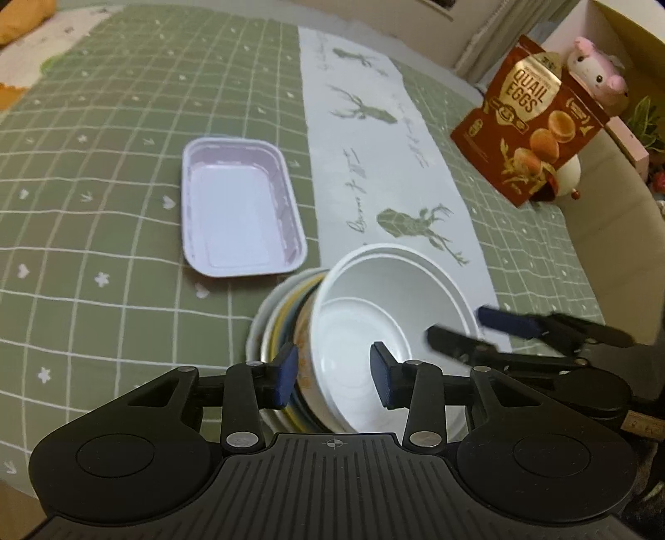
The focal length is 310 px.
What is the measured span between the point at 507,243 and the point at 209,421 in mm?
589

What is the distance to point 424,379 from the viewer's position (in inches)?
3.52

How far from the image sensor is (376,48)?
0.83m

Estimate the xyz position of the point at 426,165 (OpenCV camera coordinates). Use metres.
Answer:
(0.177, -0.205, 0.550)

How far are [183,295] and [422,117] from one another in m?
0.67

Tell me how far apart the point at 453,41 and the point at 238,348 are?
237.8 cm

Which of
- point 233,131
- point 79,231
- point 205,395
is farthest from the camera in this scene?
point 233,131

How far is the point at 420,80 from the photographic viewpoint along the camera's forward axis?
82.8cm

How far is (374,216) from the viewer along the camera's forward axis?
42.0cm

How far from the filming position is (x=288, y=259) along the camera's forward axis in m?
0.32

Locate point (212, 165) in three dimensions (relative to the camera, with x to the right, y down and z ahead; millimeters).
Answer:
(-145, -130, 340)

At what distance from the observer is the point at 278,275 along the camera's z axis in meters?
0.32

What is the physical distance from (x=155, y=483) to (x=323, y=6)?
2254 mm

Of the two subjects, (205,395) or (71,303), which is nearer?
(205,395)

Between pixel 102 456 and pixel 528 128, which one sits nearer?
pixel 102 456

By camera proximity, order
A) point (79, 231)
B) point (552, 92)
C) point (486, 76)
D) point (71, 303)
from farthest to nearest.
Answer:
point (486, 76) > point (552, 92) > point (79, 231) > point (71, 303)

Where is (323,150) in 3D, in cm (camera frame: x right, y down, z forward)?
(-1.5, -18.5, 44.5)

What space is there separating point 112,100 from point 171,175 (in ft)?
0.68

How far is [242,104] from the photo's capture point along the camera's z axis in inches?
16.71

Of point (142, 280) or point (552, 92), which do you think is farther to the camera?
point (552, 92)

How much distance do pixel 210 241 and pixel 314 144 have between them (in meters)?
0.24

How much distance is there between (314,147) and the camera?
0.44 metres

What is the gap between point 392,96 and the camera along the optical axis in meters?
0.66
